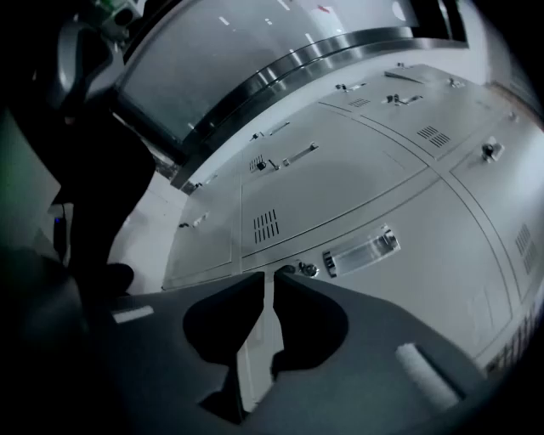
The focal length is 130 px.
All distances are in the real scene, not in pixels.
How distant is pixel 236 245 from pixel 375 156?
35.3cm

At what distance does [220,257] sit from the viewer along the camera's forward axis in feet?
0.982

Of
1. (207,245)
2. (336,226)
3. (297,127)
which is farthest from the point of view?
(297,127)

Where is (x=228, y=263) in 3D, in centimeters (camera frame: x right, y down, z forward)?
(-10.1, 11.1, 27.6)

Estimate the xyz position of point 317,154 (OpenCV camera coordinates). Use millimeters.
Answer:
(113, -154, 295)

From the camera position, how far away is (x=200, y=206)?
54.9 cm

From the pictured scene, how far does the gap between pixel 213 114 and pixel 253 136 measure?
270 mm

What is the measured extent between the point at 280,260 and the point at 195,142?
0.821 m

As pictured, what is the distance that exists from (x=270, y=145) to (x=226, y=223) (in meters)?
0.337

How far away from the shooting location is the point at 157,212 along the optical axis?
54.8cm

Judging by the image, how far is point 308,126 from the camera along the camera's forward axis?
39.2cm

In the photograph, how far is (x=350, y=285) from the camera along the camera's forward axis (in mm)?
140

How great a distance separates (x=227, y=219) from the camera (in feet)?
1.198

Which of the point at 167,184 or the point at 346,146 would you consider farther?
the point at 167,184

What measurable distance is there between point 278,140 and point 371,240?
1.494ft

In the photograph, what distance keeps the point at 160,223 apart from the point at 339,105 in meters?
0.968

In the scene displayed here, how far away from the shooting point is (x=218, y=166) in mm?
668

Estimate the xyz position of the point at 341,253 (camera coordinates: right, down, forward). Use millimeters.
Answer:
(98, 55, 167)

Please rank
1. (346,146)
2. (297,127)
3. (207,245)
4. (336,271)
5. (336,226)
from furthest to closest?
(297,127), (207,245), (346,146), (336,226), (336,271)

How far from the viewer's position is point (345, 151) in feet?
0.818

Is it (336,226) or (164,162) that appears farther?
(164,162)

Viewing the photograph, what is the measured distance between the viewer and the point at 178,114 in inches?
20.60
